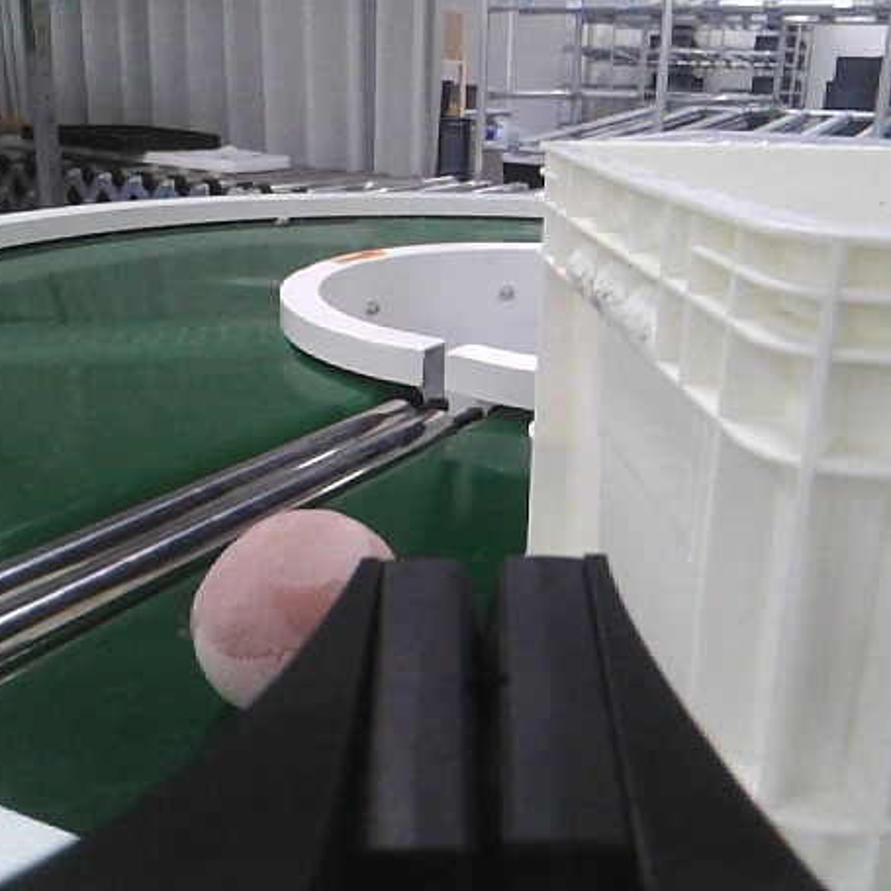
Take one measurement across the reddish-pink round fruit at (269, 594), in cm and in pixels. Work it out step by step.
Actual span ~ 7.7 cm
Endpoints: (200, 666), (346, 516)
Span in pixels = sqrt((346 - 200)**2 + (666 - 516)**2) = 209 px
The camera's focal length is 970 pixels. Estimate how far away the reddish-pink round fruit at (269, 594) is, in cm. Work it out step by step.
Distance from the camera = focal length * actual span / span in pixels = 970 * 7.7 / 209 = 35.7 cm
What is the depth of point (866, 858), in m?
0.231
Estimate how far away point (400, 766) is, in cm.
8.4
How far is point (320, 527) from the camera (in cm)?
38.7
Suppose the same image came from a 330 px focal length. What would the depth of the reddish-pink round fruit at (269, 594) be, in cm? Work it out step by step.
Distance from the camera = focal length * actual span / span in pixels = 330 * 7.7 / 209 = 12.2 cm
